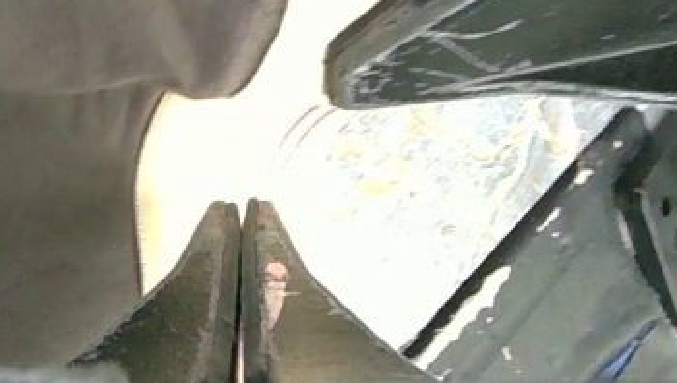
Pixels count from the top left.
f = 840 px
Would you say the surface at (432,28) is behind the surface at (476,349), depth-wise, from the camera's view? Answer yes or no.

No.

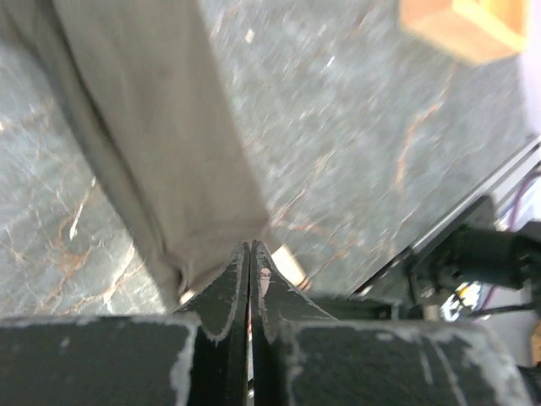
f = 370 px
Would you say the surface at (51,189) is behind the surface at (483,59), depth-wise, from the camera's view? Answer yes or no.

No.

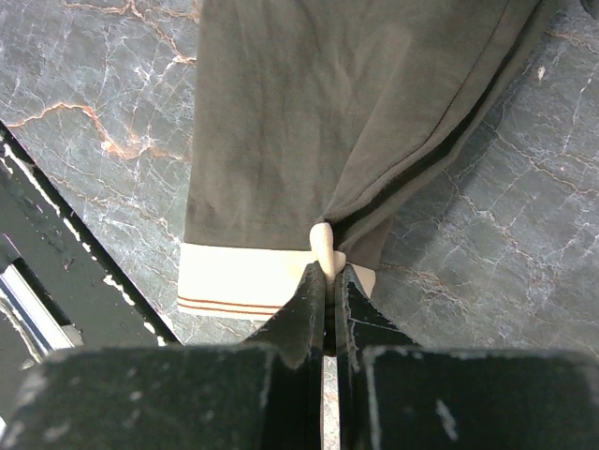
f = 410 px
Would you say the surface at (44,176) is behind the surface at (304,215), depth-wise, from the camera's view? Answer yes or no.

Yes.

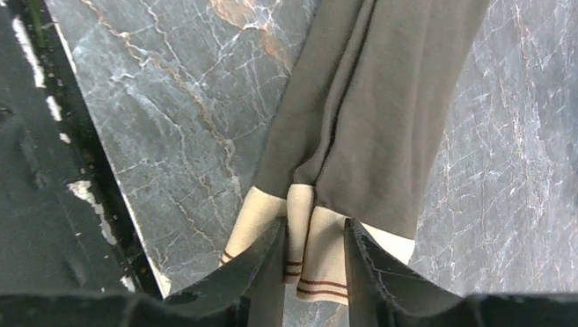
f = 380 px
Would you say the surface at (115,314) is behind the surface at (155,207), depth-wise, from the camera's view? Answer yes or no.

No.

